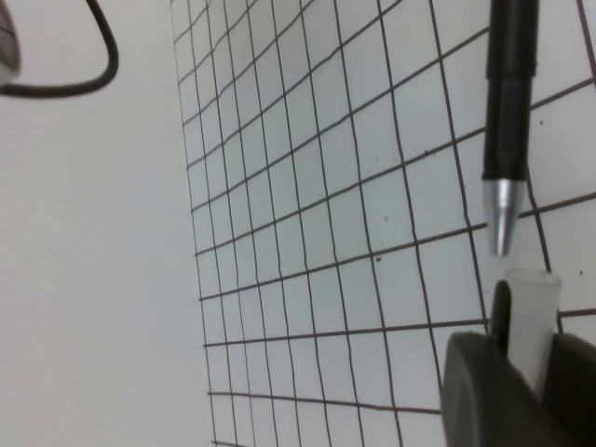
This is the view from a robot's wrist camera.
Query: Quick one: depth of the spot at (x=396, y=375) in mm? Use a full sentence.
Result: The camera's distance to the spot at (x=396, y=375) comes out to 343 mm.
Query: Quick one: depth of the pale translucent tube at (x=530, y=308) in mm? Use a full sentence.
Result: The camera's distance to the pale translucent tube at (x=530, y=308) comes out to 111 mm.
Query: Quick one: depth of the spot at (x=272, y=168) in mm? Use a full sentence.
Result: The camera's distance to the spot at (x=272, y=168) comes out to 471 mm.
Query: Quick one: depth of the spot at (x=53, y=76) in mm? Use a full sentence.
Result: The camera's distance to the spot at (x=53, y=76) comes out to 552 mm.
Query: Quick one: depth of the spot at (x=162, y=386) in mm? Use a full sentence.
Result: The camera's distance to the spot at (x=162, y=386) comes out to 544 mm.
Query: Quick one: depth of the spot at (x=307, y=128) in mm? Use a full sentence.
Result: The camera's distance to the spot at (x=307, y=128) comes out to 427 mm.
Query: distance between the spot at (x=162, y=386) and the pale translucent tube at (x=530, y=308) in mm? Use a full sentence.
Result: Going straight from the spot at (x=162, y=386) to the pale translucent tube at (x=530, y=308) covers 485 mm.
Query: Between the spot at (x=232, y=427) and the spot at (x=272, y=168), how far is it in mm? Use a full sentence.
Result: The distance of the spot at (x=272, y=168) from the spot at (x=232, y=427) is about 248 mm.
